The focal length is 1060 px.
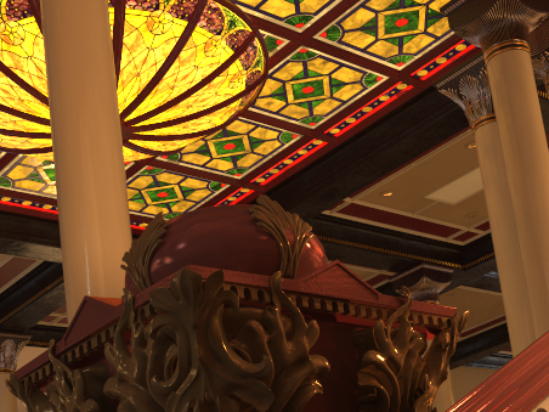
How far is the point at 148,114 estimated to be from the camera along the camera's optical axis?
9456 mm

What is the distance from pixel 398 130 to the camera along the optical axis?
11.1 meters

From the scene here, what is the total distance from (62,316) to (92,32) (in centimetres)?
1021

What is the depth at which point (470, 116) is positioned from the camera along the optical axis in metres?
9.87

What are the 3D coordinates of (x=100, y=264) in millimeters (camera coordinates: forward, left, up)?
(5234, 842, -289)

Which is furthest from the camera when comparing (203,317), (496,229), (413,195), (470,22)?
(413,195)

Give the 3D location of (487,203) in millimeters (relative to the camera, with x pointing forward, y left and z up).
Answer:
(9546, -1902, 20)

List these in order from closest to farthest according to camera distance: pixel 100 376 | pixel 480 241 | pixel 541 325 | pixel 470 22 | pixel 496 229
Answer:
1. pixel 100 376
2. pixel 541 325
3. pixel 470 22
4. pixel 496 229
5. pixel 480 241

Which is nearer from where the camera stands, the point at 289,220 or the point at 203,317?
the point at 203,317

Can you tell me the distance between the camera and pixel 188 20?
29.1ft

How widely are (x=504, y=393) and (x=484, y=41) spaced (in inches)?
284

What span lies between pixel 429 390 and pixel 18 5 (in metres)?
7.62

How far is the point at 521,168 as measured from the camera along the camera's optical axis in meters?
8.26

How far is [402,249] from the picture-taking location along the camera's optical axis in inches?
562

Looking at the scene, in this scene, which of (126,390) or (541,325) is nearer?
(126,390)

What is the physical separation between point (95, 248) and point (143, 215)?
7.45 meters

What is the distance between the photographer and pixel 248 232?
144 centimetres

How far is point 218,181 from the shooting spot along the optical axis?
11973 millimetres

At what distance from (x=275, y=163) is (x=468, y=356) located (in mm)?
9215

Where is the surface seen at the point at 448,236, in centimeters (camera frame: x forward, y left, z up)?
(1460, -239, -41)

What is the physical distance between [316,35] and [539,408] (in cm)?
803

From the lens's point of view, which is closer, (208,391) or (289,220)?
(208,391)

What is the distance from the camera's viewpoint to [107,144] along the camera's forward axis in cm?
553
